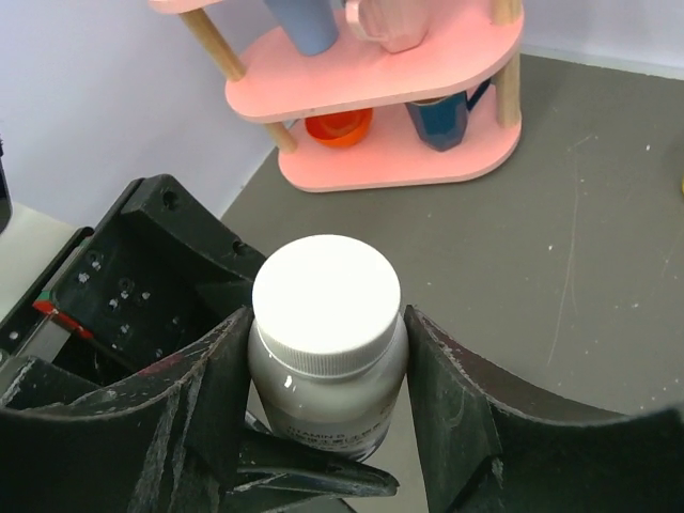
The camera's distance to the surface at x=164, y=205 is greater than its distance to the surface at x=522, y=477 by 4 inches.
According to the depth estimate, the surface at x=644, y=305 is 18 inches from the camera.
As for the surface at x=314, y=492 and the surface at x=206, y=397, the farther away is the surface at x=314, y=492.
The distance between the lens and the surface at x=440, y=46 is 19 inches.
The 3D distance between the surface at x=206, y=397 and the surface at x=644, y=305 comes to 21 inches.
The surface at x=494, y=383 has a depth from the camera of 3 inches.
